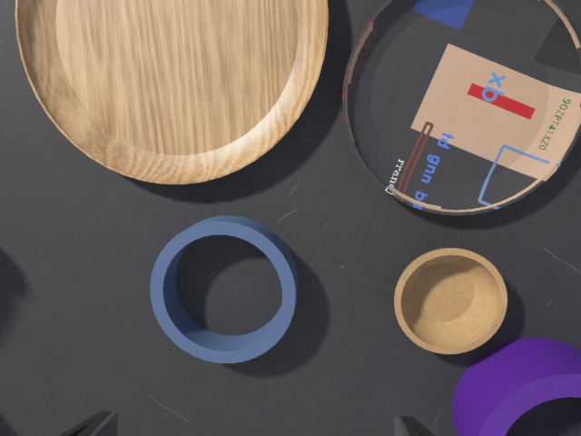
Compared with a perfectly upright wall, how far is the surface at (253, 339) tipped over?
1 deg
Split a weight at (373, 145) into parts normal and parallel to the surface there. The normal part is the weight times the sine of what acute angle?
70 deg
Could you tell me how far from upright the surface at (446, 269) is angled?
90 deg
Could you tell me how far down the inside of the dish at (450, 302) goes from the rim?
0.7 inches
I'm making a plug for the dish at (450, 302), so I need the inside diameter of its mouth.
2.3 inches
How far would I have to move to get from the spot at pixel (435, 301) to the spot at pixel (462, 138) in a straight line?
4.1 inches
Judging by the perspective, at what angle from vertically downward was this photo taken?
10 deg
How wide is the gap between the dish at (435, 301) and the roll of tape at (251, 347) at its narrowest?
2.4 inches
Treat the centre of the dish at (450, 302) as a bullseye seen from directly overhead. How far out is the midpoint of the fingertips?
3.8 inches
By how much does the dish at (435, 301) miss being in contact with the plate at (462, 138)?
0.8 inches
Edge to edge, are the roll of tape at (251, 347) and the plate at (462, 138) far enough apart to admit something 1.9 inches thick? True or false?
true
